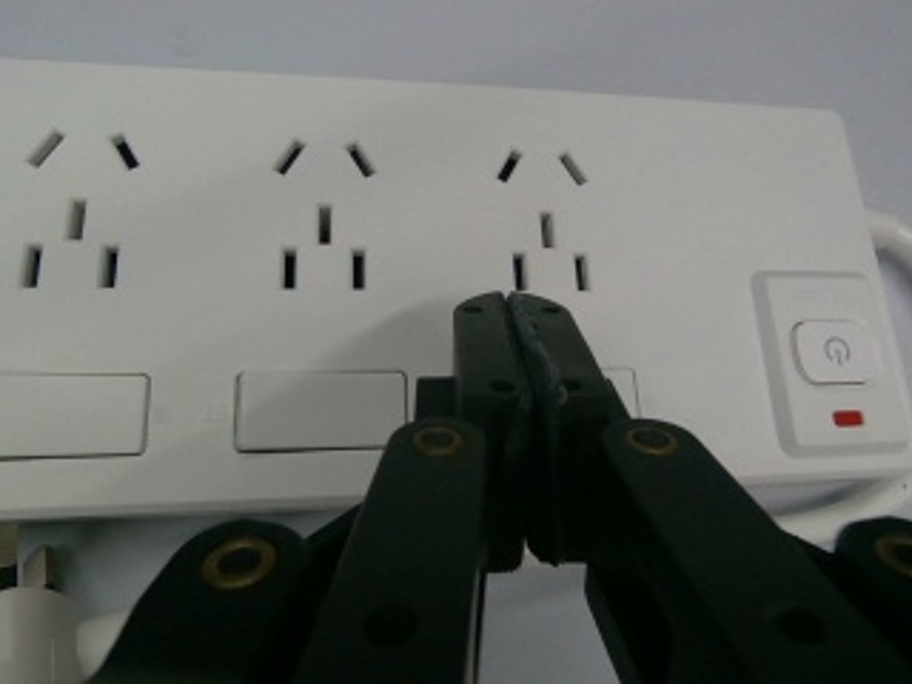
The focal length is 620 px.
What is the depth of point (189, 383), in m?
0.11
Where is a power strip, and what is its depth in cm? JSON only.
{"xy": [178, 249], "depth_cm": 11.2}
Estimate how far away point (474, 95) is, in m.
0.13
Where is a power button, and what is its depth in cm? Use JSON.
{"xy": [836, 343], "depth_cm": 12.5}
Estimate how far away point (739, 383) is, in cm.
12.0
